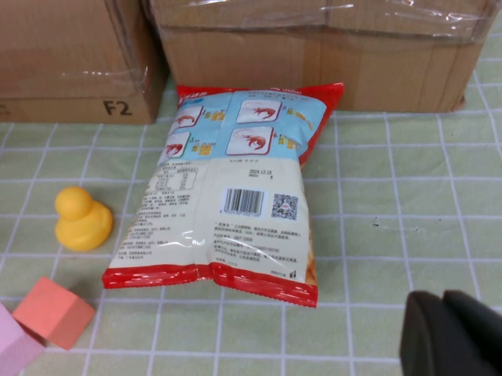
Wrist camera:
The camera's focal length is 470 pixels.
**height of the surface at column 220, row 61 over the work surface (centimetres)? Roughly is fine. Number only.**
6

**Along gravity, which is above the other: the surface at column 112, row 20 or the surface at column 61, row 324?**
surface at column 112, row 20

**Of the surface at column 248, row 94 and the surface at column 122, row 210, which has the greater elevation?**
surface at column 248, row 94

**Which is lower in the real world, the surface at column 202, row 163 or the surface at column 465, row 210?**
surface at column 465, row 210

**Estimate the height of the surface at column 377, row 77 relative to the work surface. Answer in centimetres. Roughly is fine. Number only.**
5

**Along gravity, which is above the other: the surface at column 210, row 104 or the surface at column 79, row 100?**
surface at column 210, row 104

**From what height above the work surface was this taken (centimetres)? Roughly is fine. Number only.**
35

